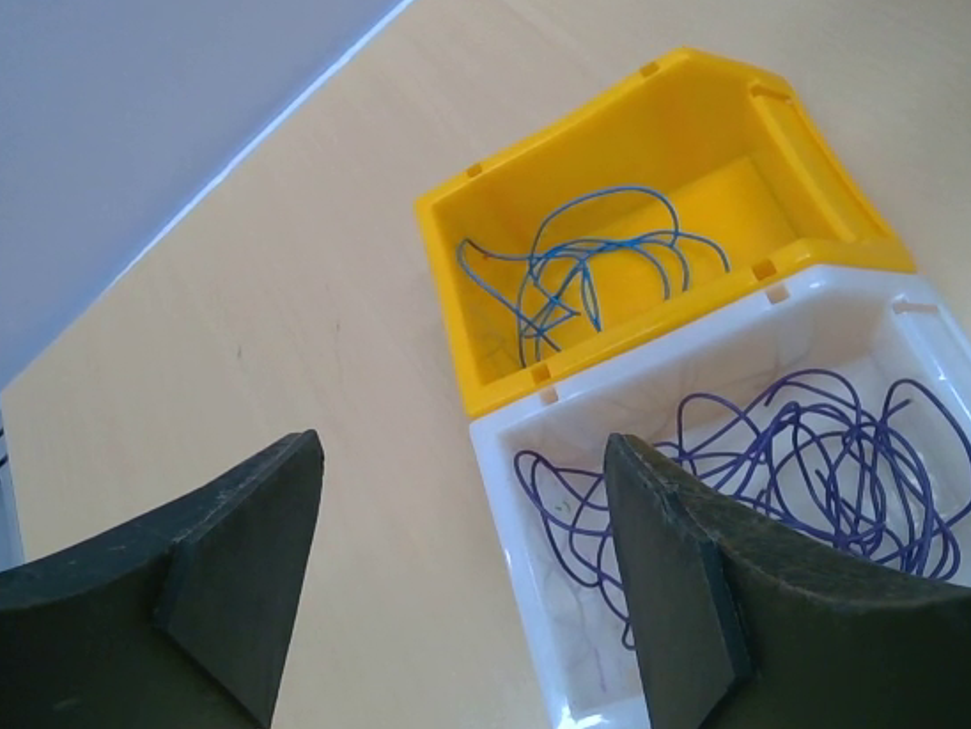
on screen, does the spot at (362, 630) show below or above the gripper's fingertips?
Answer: In the picture, the spot at (362, 630) is below the gripper's fingertips.
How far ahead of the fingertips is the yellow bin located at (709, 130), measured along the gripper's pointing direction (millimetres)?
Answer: Still 213 millimetres.
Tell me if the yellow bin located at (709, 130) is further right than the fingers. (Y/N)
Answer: Y
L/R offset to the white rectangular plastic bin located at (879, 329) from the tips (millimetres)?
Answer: Should be 156 millimetres right.
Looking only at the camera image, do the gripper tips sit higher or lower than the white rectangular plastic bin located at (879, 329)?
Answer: In the camera image, the gripper tips appear lower than the white rectangular plastic bin located at (879, 329).
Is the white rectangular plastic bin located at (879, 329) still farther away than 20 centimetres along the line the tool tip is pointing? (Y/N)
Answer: N
